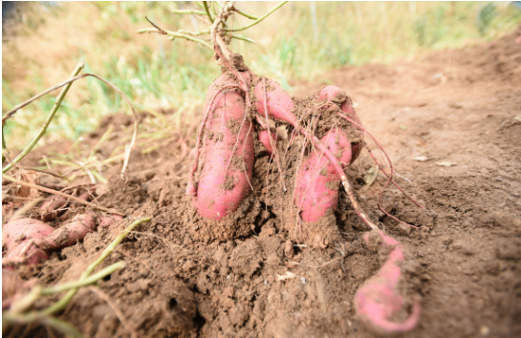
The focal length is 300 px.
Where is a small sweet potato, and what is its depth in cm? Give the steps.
Position in the image: (385, 294)
Opposite edges: (385, 332), (386, 235)
Span in the image = sqrt((386 - 385)^2 + (332 - 235)^2) = 97 px
Actual span ≈ 8.9 cm
Distance from the camera = focal length * actual span / span in the image = 300 * 8.9 / 97 = 27.5 cm
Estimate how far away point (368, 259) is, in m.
0.351
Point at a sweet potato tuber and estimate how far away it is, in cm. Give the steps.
Position in the image: (226, 155)
Opposite edges: (218, 218), (226, 74)
Span in the image = sqrt((226 - 218)^2 + (218 - 74)^2) = 144 px
Actual span ≈ 19.3 cm
Distance from the camera = focal length * actual span / span in the image = 300 * 19.3 / 144 = 40.2 cm
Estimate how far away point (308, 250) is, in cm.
37.6
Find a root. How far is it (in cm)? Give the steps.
Position in the image: (386, 175)
Opposite edges: (339, 112), (415, 228)
Span in the image = sqrt((415 - 339)^2 + (228 - 112)^2) = 139 px
Actual span ≈ 18.0 cm
Distance from the camera = focal length * actual span / span in the image = 300 * 18.0 / 139 = 38.8 cm
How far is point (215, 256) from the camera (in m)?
0.379
